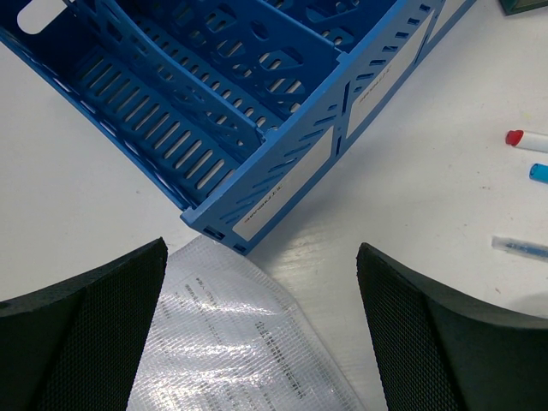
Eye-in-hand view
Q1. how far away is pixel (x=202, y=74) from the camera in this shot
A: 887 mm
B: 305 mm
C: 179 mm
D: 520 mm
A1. B

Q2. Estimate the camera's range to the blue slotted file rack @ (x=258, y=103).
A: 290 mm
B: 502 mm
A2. A

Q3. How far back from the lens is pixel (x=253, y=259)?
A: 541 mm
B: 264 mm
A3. B

